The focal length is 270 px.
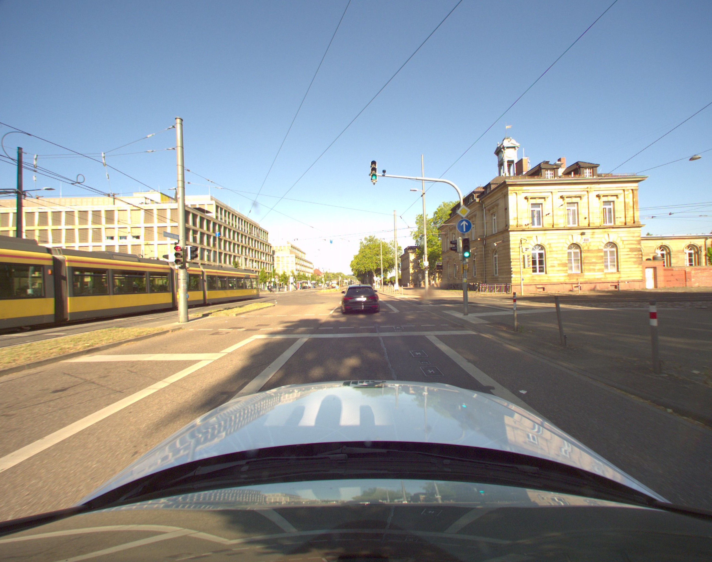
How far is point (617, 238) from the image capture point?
24629mm

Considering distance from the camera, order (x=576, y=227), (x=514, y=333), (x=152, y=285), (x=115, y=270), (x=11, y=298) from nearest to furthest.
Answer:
(x=514, y=333)
(x=11, y=298)
(x=115, y=270)
(x=152, y=285)
(x=576, y=227)

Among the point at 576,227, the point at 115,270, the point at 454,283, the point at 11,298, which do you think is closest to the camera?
the point at 11,298

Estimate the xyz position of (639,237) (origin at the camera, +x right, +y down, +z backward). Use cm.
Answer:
(2576, -380, -2461)

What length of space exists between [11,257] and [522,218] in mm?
31667

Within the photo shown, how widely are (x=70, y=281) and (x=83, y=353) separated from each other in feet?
27.2

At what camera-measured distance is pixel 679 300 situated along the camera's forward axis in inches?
554

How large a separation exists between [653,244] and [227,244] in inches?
3332

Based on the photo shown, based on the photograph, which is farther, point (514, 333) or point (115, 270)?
point (115, 270)

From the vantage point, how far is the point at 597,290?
23.8m

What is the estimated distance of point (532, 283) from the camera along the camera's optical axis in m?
24.5

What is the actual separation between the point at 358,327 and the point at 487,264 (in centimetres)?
2515

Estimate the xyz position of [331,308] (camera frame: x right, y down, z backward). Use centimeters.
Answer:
(-180, 173, -1610)

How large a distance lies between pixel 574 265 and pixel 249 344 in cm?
2929

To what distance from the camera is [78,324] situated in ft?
38.7

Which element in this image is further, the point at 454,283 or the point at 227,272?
the point at 454,283

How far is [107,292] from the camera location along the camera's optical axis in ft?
42.3

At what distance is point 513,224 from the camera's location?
973 inches

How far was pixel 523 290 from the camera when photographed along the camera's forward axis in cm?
2456

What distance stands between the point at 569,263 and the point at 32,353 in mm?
32507

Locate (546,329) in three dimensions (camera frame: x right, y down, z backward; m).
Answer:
(5.20, 1.39, -7.46)

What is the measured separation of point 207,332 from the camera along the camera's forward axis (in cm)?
869

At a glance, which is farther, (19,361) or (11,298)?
(11,298)
